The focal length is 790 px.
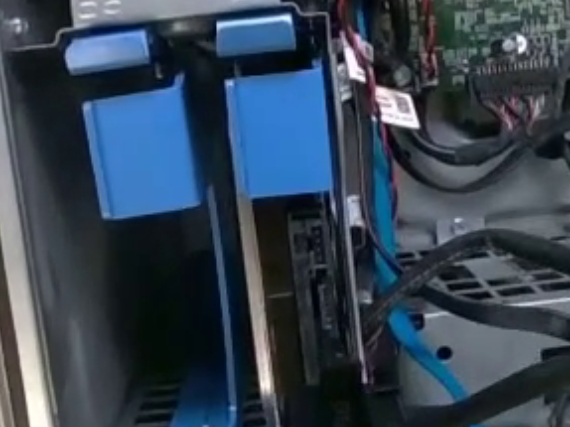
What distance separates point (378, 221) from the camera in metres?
0.237

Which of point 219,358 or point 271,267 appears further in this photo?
point 219,358

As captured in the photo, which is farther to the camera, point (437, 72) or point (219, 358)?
point (437, 72)

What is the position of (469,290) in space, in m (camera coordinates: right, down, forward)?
(0.057, 0.024, 0.243)

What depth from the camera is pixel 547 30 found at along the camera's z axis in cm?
30.7

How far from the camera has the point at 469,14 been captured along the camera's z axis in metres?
0.306

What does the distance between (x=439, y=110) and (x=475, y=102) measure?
1.6cm

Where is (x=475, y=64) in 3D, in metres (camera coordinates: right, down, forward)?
(0.075, -0.059, 0.309)

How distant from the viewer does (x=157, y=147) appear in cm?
16.9

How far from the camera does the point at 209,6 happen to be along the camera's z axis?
165 millimetres

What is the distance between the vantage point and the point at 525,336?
0.237 metres

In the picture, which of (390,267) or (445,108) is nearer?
(390,267)

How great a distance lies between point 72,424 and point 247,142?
0.080m

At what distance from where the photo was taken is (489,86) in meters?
0.305

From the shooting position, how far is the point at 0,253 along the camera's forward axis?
159mm

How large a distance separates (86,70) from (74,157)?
0.042 m

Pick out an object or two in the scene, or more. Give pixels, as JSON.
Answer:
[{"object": "blue wire", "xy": [410, 330]}]

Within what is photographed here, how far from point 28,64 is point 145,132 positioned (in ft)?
0.095
